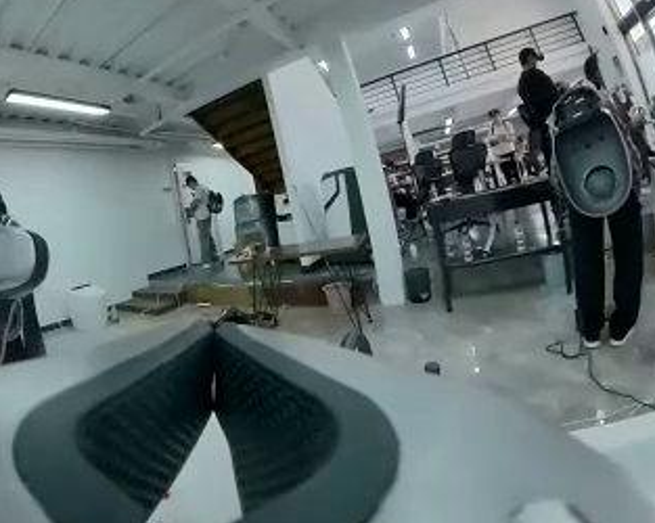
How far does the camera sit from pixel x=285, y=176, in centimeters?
344.2 centimeters
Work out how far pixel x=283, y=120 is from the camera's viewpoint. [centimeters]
339.0 centimeters
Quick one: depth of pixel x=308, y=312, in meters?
3.281 meters
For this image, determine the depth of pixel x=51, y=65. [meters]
1.781 meters
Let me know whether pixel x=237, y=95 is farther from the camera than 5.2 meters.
Nope
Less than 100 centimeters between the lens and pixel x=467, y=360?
Nope
